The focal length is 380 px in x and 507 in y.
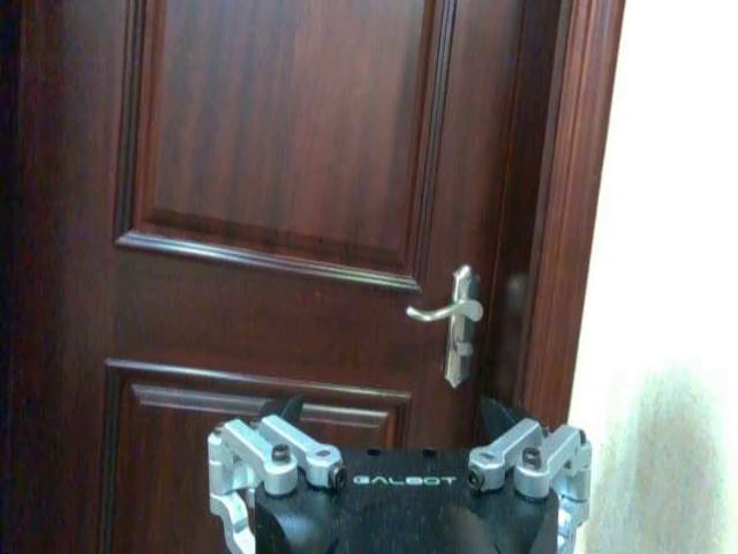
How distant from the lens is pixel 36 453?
50.9 cm

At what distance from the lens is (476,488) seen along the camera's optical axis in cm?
12.7

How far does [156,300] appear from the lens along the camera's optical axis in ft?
1.705

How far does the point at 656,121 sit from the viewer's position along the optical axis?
20.34 inches

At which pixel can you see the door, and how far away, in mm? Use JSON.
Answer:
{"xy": [290, 208], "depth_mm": 540}

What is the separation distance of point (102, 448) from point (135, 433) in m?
0.046

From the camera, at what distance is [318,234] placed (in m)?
0.549

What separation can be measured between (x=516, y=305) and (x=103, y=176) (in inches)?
22.56

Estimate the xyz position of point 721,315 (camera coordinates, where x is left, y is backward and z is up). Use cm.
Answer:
(-51.0, -55.1, -3.7)

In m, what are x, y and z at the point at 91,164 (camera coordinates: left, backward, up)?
(0.372, -0.496, 0.116)

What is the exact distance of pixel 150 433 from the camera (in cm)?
53.1

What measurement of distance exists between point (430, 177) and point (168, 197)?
371mm

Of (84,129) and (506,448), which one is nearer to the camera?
(506,448)

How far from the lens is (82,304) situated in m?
0.505

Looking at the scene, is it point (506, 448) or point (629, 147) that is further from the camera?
point (629, 147)

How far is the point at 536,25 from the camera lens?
21.13 inches

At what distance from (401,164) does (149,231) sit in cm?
36.0

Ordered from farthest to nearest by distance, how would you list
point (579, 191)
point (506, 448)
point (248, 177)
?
point (248, 177) > point (579, 191) > point (506, 448)
